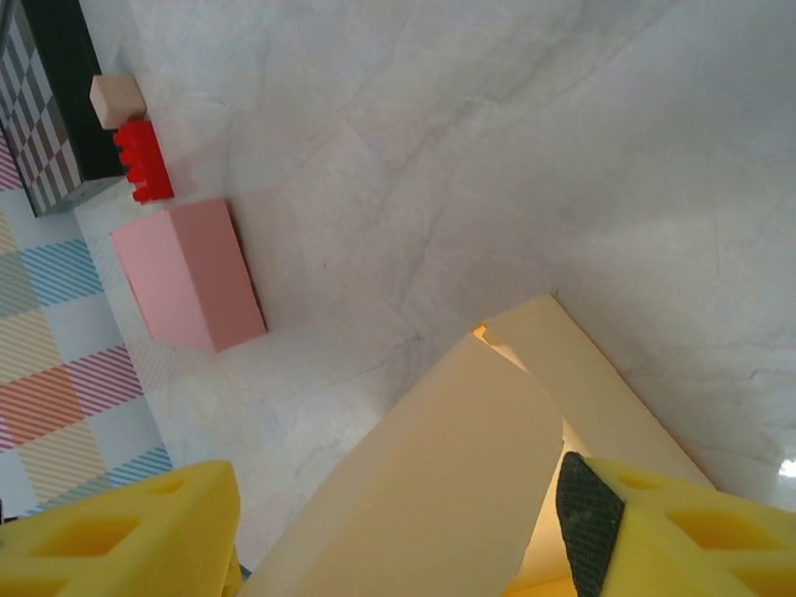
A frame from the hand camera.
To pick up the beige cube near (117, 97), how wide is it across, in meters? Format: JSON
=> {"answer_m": 0.040}
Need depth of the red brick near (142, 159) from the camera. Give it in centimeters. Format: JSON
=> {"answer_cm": 39.9}
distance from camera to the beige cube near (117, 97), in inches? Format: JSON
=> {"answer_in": 15.2}
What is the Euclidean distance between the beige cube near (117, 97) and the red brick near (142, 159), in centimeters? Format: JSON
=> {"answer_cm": 5.0}
